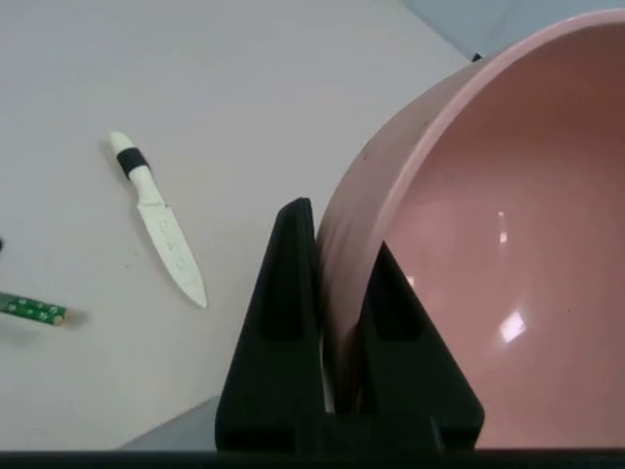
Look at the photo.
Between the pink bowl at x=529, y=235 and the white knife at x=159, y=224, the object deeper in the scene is the white knife.
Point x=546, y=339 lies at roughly 6 in from the camera.
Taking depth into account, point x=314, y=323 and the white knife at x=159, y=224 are 13 in apart.
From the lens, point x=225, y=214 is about 16 in away.
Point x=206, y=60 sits 22 in from the camera.
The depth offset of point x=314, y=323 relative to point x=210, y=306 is -10 in.
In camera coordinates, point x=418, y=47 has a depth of 29 in.
